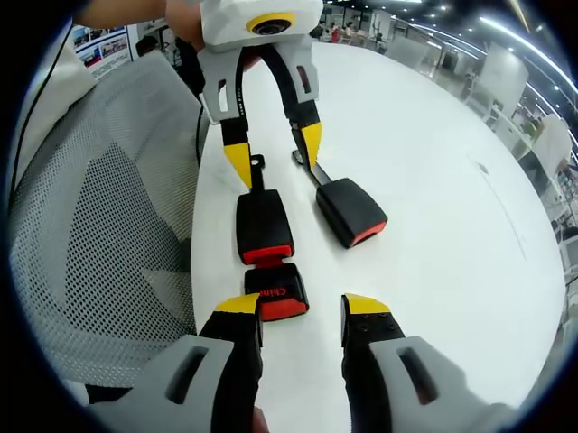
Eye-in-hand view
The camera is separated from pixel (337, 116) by 13.9 in.
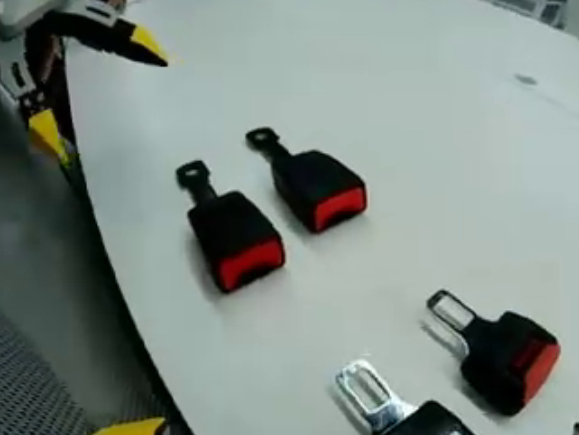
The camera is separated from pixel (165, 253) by 11.7 in.
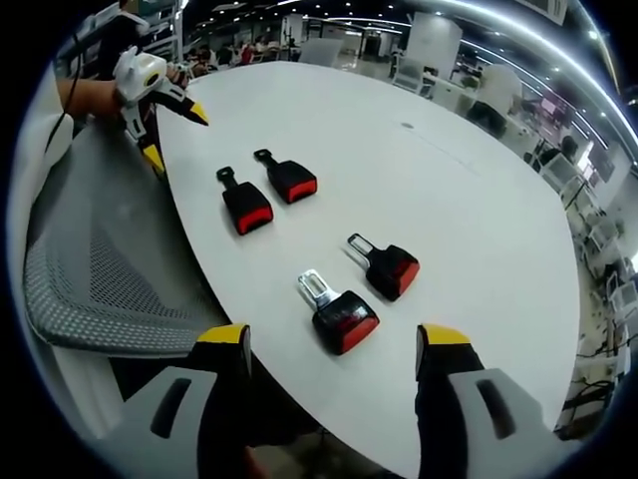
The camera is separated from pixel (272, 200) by 12.0 in.
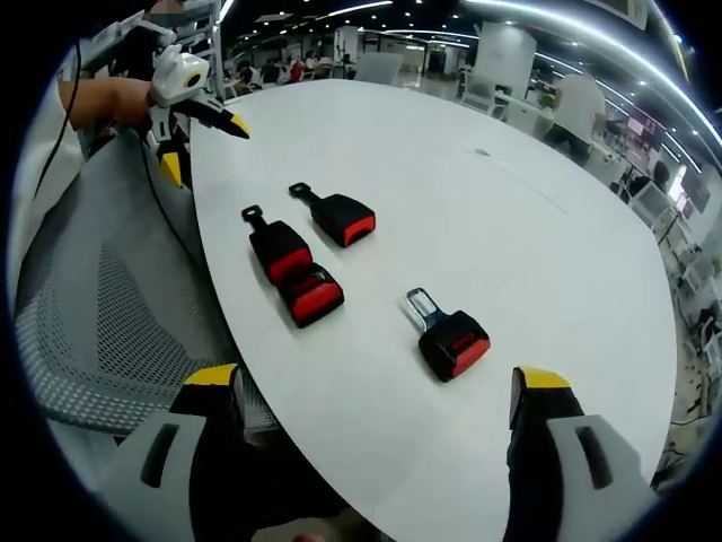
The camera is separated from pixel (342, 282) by 9.7 in.
